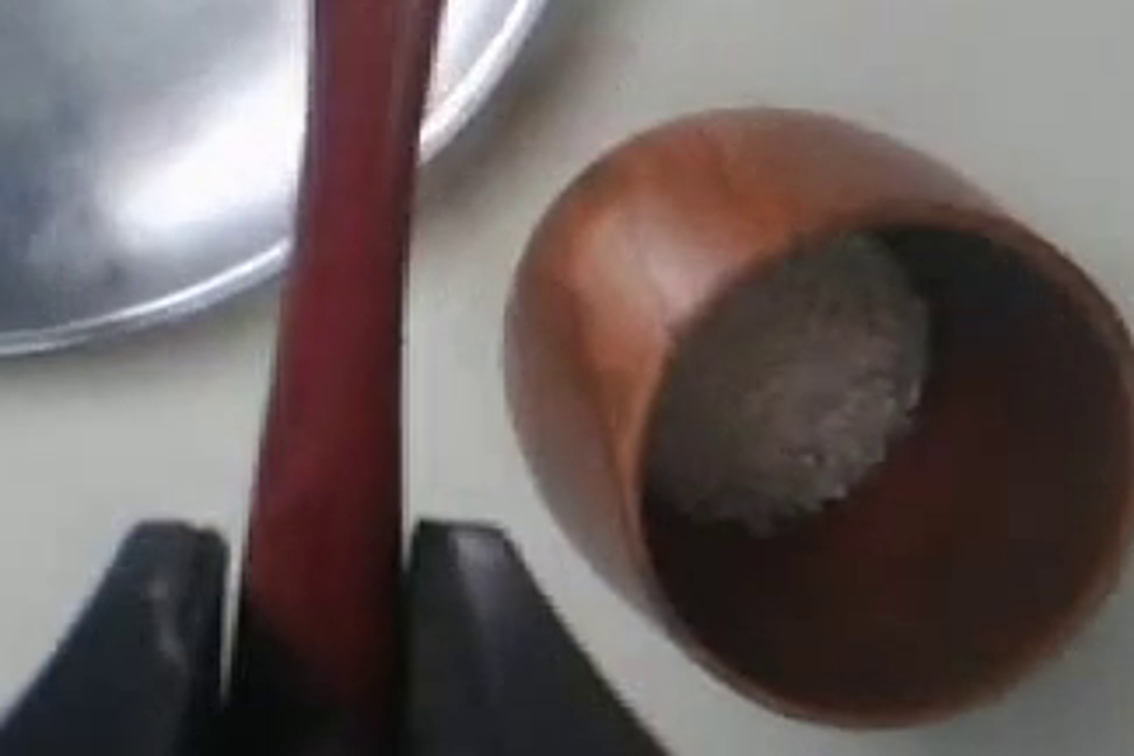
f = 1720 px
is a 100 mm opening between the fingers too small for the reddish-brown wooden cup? No
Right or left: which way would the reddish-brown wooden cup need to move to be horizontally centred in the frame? Left
